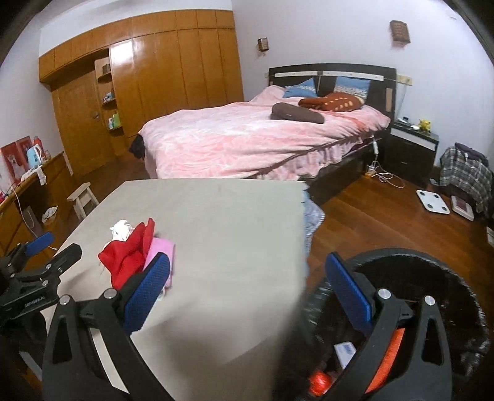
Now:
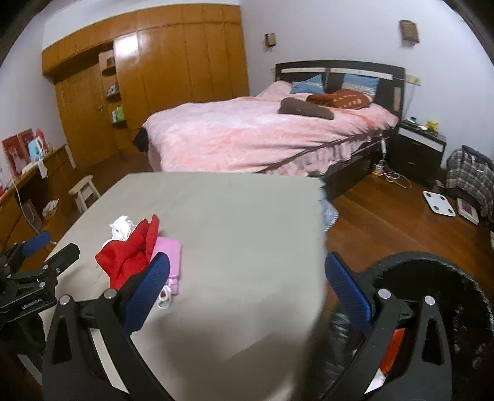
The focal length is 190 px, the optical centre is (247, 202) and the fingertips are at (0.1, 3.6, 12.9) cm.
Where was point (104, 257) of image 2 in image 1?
[106, 255]
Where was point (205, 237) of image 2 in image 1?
[196, 238]
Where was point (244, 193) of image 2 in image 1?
[232, 198]
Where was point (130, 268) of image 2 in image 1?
[129, 267]
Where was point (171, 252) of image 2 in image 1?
[167, 251]
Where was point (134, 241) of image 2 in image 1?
[132, 241]
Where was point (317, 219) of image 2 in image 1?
[298, 220]
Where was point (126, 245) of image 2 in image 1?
[126, 245]
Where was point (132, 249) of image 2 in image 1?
[131, 249]
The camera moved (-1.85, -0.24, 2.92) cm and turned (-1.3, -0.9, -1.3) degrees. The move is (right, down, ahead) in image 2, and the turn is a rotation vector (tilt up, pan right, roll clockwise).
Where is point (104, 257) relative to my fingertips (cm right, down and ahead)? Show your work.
In image 1: (106, 255)
Lens distortion: noticeable, but triangulation still works here
Corrected for the turn = (106, 255) rotated by (1.3, 0.9, 1.3) degrees = (110, 247)
Parallax in y = 247 − 257 = -10 px
Pixels from centre = 247 − 202 = 45 px
Depth = (focal length × move down − pixels from centre × move ahead) / parallax = (190 × (-0.24) − 45 × 2.92) / (-10) = (-45.6 − 131.4) / (-10) = -177 / (-10) = 17.7 cm
Right of the camera ≈ -17.7 cm
Down from the camera ≈ 6.8 cm
Offset = (right, down, depth) − fingertips = (-17.7, 6.8, 17.7) − (0.1, 3.6, 12.9) = (-17.8, 3.2, 4.8) cm
Between the fingers? no
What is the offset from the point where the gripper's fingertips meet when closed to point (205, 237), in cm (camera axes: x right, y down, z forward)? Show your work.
In image 1: (196, 238)
Lens distortion: small
Corrected for the turn = (196, 238) rotated by (1.3, 0.9, 1.3) degrees = (199, 232)
Parallax in x = 199 − 205 = -6 px, too small to triangulate
Depth by eye ≈ 28.3 cm
Right of the camera ≈ -6.6 cm
Down from the camera ≈ 5.4 cm
Offset = (right, down, depth) − fingertips = (-6.6, 5.4, 28.3) − (0.1, 3.6, 12.9) = (-6.7, 1.8, 15.4) cm
Between the fingers? no
